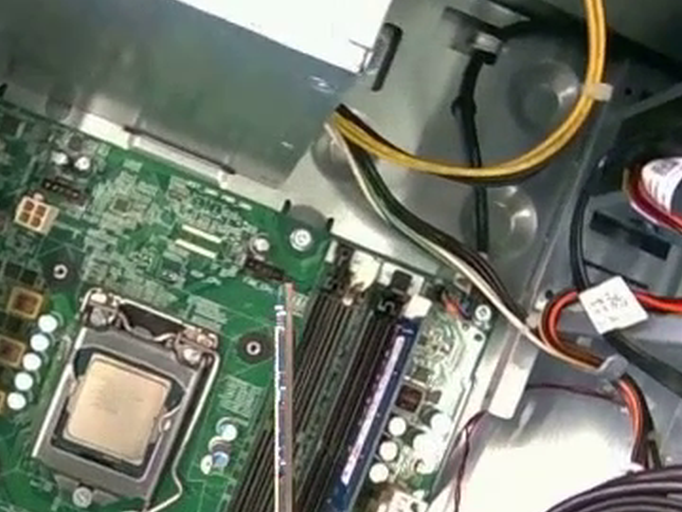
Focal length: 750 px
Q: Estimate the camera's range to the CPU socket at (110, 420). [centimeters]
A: Maybe 25.6 cm.
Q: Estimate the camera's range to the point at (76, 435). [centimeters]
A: Maybe 25.4 cm.
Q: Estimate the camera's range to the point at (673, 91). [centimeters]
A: Maybe 27.7 cm.
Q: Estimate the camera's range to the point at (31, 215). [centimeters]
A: Maybe 25.0 cm.
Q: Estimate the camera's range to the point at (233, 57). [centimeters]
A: Maybe 15.2 cm.
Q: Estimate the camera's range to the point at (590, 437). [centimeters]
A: Maybe 31.0 cm.
